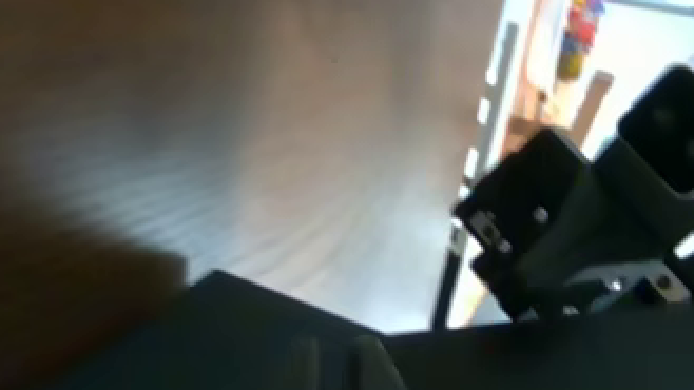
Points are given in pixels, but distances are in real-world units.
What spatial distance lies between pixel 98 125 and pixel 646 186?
0.210 metres

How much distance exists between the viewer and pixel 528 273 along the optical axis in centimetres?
23.1

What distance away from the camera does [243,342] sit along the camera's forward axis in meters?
0.247

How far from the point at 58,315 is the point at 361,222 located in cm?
32.1

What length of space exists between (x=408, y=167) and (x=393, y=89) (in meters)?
0.127

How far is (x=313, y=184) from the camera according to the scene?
1.323 feet

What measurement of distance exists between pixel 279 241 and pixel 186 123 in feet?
0.449

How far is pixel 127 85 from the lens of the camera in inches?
8.53

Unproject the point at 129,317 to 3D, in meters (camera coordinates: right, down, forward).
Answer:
(-0.082, 0.045, 0.261)

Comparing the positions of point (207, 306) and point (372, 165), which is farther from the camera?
point (372, 165)

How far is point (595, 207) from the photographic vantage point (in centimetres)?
26.7

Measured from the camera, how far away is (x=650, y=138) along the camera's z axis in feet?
0.906

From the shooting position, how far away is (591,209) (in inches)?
10.45

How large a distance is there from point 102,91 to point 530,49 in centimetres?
99.5

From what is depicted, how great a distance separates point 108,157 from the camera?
0.220m

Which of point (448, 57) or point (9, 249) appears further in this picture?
point (448, 57)

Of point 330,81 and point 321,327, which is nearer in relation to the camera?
point 321,327

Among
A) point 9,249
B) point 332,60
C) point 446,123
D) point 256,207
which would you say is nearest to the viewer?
point 9,249

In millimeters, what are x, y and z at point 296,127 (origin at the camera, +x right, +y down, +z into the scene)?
(-27, -36, 355)

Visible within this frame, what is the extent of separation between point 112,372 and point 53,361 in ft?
0.063

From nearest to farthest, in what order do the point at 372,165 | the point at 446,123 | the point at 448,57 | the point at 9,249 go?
the point at 9,249 < the point at 372,165 < the point at 448,57 < the point at 446,123

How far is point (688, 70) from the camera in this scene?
10.28 inches

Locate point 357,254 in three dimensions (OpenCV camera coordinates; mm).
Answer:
(8, 44, 537)
